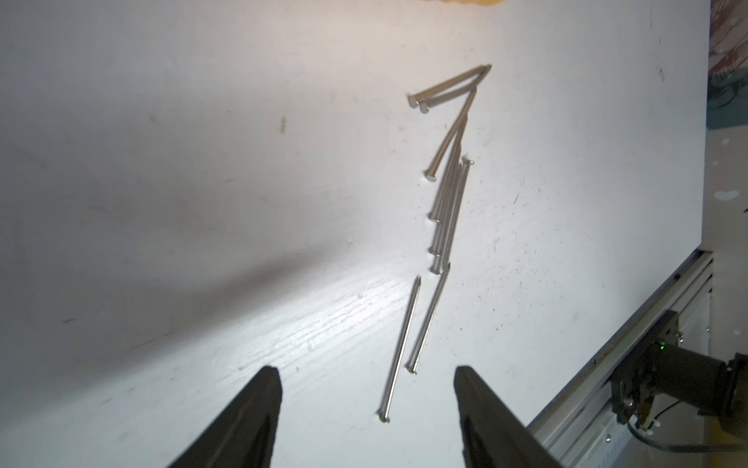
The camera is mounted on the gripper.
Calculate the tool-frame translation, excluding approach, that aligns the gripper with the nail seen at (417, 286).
3.1 centimeters to the right; 2.3 centimeters down
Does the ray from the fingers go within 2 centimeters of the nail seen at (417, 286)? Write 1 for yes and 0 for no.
0
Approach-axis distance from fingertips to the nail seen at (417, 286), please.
Approx. 7.7 centimeters
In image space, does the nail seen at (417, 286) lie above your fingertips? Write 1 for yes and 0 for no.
1
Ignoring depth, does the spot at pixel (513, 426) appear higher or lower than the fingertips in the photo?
Lower
